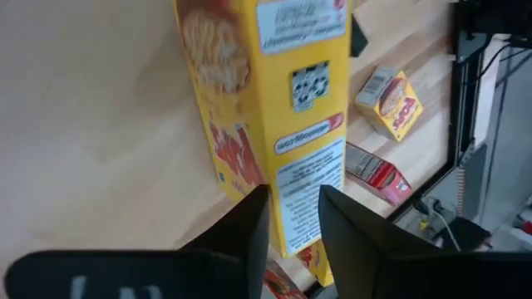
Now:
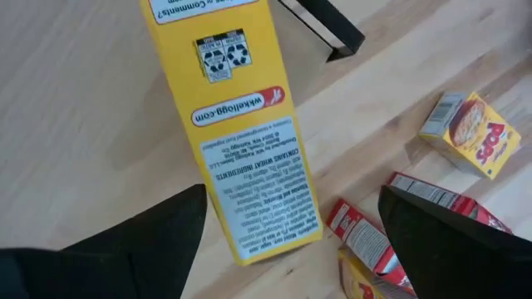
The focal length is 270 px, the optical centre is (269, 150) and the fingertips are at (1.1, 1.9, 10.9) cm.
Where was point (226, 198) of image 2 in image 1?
[287, 211]
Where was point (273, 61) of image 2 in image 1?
[343, 91]
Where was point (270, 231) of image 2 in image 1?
[312, 229]
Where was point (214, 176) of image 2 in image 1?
[282, 195]
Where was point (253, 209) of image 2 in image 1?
[304, 216]
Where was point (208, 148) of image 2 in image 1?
[282, 171]
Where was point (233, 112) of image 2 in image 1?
[307, 138]
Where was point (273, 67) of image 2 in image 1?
[342, 96]
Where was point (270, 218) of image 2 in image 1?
[314, 219]
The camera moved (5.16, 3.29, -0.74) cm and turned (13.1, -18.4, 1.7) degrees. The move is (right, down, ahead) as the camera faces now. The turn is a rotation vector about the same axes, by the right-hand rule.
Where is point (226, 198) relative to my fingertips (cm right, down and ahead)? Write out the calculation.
Same point in image 1: (287, 211)
Lens distortion: small
With the camera's turn undone = (287, 211) rotated by (-13.1, 18.4, -1.7) degrees = (389, 288)
Shift in x = 389 - 226 = 163 px
Pixels from centre = 389 - 269 = 120 px
Depth = (focal length × move right - pixels from centre × move ahead) / shift = (270 × 5.16 - 120 × (-0.74)) / 163 = (1393.2 - (-88.8)) / 163 = 1482 / 163 = 9.1 cm
Right of the camera = (x - centre x) × depth / focal length = (226 - 269) × 9.1 / 270 = -1.4 cm
Down from the camera = (y - centre y) × depth / focal length = (198 - 150) × 9.1 / 270 = 1.6 cm
Offset = (right, down, depth) - fingertips = (-1.4, 1.6, 9.1) - (1.1, 1.9, 10.9) = (-2.5, -0.3, -1.8) cm
Would closing now pinch that exact spot? maybe
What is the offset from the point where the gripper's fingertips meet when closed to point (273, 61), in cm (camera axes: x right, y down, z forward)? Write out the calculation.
Same point in image 1: (343, 91)
Lens distortion: small
With the camera's turn undone = (343, 91) rotated by (-13.1, 18.4, -1.7) degrees = (445, 146)
Shift in x = 445 - 273 = 172 px
Pixels from centre = 445 - 269 = 176 px
Depth = (focal length × move right - pixels from centre × move ahead) / shift = (270 × 5.16 - 176 × (-0.74)) / 172 = (1393.2 - (-130.24)) / 172 = 1523.44 / 172 = 8.9 cm
Right of the camera = (x - centre x) × depth / focal length = (273 - 269) × 8.9 / 270 = 0.1 cm
Down from the camera = (y - centre y) × depth / focal length = (61 - 150) × 8.9 / 270 = -2.9 cm
Offset = (right, down, depth) - fingertips = (0.1, -2.9, 8.9) - (1.1, 1.9, 10.9) = (-1.0, -4.8, -2.0) cm
Would closing now pinch that exact spot? no
